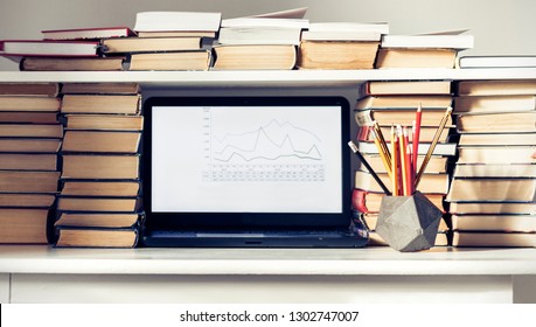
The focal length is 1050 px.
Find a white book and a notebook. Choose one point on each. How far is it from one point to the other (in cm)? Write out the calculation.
White book: at (429, 41), depth ~ 189.3 cm
Notebook: at (249, 172), depth ~ 198.5 cm
Gap across the image ~ 40.2 cm
Depth gap = 198.5 - 189.3 = 9.2 cm
Total distance = sqrt(gap across the image**2 + depth gap**2) = sqrt(40.2**2 + 9.2**2) = 41.2 cm
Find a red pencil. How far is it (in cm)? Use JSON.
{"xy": [417, 136], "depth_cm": 185.2}
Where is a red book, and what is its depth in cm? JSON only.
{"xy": [88, 33], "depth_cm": 192.5}
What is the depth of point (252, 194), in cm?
198.3
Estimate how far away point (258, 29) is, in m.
1.893
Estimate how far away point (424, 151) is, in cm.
191.3
